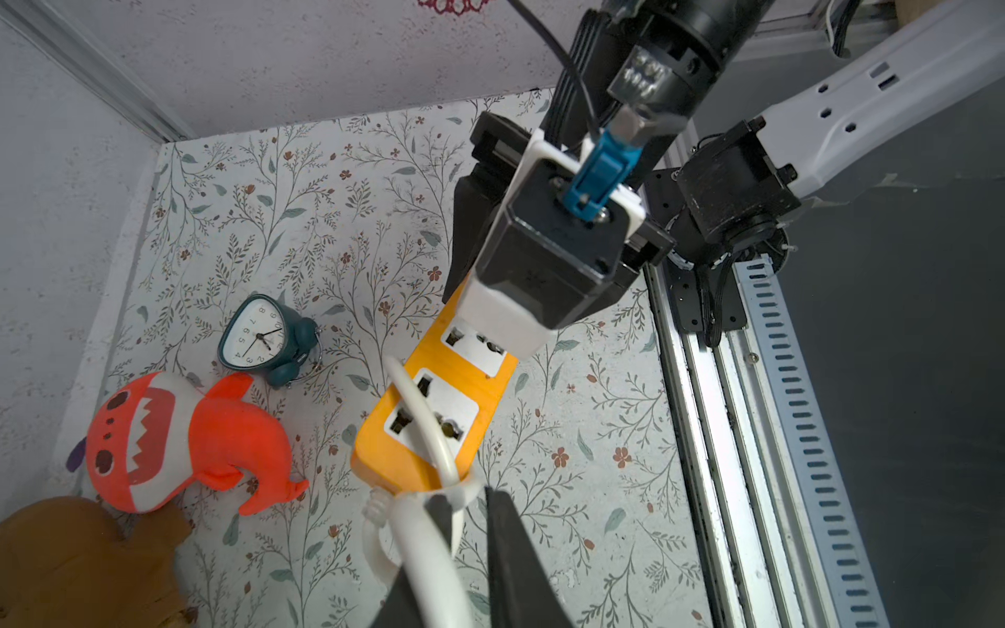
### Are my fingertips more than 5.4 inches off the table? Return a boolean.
true

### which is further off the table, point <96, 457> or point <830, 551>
point <96, 457>

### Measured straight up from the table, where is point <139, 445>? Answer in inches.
around 3.6 inches

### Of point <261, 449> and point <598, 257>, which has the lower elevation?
point <261, 449>

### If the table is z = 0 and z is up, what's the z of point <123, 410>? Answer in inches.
around 3.4 inches

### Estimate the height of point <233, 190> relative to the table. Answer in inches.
around 0.0 inches

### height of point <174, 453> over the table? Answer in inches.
around 3.2 inches

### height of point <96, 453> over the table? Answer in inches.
around 3.4 inches

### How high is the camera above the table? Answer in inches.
around 16.1 inches

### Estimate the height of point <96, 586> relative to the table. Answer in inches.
around 2.5 inches

